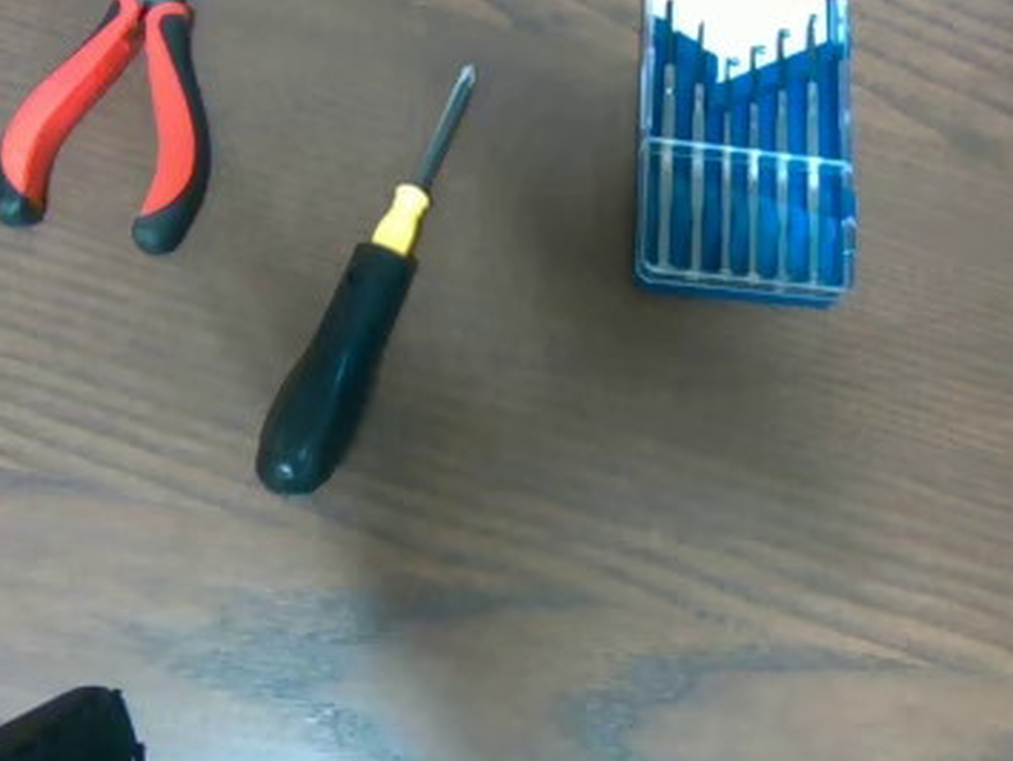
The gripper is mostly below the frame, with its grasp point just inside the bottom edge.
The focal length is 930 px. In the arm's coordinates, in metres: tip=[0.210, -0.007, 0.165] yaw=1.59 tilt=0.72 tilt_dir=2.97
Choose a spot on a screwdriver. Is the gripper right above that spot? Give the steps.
Screwdriver: pixel (316, 410)
Going straight down, the gripper lands at: (486, 687)
Gap right in the image ≈ -0.052 m
Gap up in the image ≈ 0.074 m
Image right, in the arm's axes = (cos(yaw), sin(yaw)) = (cos(1.59), sin(1.59)) = (-0.019, 1.000)
Image up, in the arm's axes = (-sin(yaw), cos(yaw)) = (-1.000, -0.019)
Move = gap right × image right + gap up × image up = -0.052 × (-0.019, 1.000) + 0.074 × (-1.000, -0.019) = (-0.073, -0.053) m
New position = tip + move = (0.210, -0.007) + (-0.073, -0.053) = (0.137, -0.060) m
Distance to move = √((-0.073)² + (-0.053)²) = 0.090 m
Lined up (within 0.02 m)? 0.090 ≥ 0.02, so no
